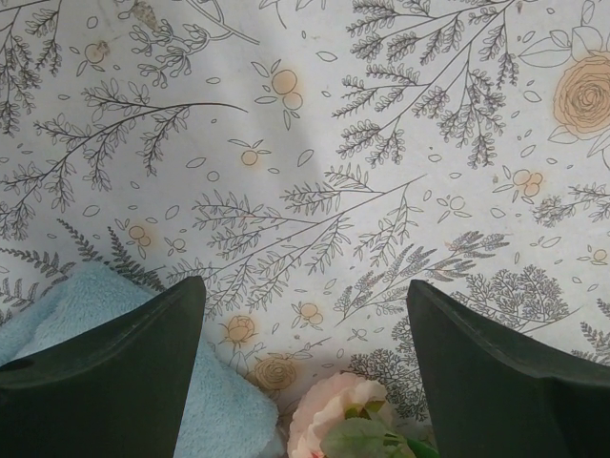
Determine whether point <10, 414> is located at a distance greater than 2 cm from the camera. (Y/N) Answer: Y
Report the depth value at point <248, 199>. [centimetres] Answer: 22.6
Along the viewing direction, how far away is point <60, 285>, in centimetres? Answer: 23.3
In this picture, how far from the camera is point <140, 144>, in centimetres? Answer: 21.7
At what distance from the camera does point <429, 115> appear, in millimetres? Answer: 210
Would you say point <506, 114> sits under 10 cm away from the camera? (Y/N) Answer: N
